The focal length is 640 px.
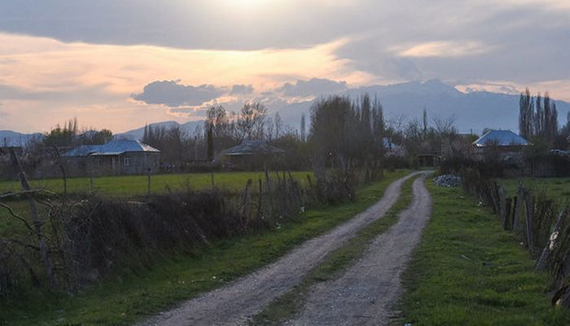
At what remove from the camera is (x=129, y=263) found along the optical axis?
1353cm

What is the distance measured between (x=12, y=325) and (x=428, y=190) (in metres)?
36.1

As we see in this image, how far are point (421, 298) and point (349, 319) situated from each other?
1749mm

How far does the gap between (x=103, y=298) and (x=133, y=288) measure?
41.2 inches

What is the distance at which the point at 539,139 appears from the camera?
76750mm

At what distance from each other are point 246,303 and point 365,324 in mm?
2301

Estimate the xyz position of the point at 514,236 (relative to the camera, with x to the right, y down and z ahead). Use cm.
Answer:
(657, 211, 1831)

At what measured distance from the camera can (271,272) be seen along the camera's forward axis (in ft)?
44.1

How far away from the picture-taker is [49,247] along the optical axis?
11.8m

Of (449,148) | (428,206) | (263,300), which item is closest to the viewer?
(263,300)

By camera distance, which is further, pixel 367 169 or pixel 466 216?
pixel 367 169

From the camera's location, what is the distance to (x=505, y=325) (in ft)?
27.5

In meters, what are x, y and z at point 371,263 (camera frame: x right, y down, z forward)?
(1.94, 2.26, 14.34)

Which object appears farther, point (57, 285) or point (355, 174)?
point (355, 174)

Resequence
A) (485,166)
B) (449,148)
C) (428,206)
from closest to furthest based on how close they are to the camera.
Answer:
(428,206)
(485,166)
(449,148)

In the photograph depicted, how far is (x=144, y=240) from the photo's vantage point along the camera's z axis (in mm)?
14555

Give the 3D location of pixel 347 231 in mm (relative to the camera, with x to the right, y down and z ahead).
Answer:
(1981, 2188, 20328)

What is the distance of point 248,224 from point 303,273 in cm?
693

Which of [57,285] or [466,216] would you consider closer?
[57,285]

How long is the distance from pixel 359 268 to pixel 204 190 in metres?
6.71

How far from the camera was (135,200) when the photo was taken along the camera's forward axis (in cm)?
1561

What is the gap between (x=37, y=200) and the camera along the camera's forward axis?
1235 centimetres

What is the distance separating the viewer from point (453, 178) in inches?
1982
